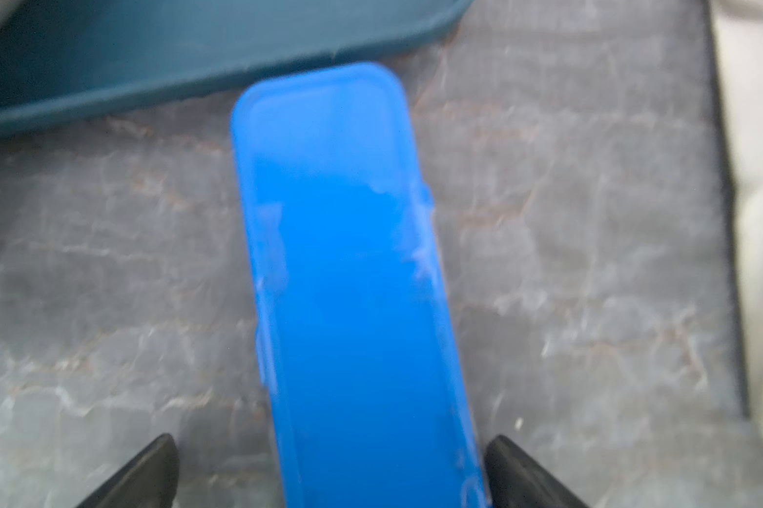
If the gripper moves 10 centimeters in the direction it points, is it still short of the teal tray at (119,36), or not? No.
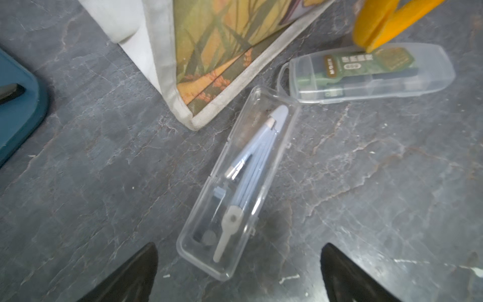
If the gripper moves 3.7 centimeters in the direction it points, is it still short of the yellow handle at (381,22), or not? Yes.
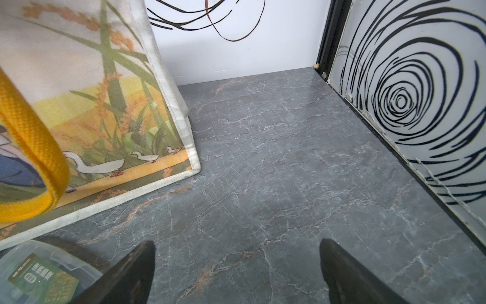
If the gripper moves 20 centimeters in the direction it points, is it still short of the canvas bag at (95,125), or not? No.
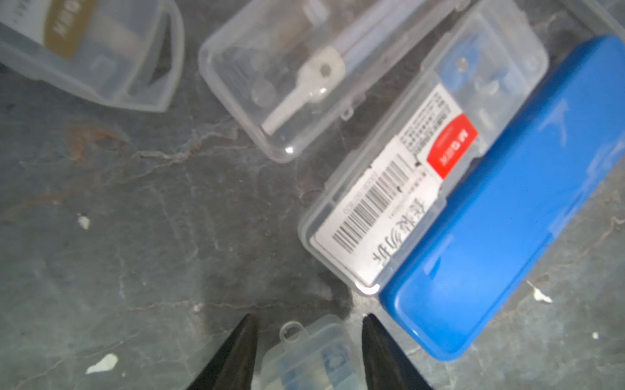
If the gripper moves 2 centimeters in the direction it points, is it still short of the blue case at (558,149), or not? Yes.
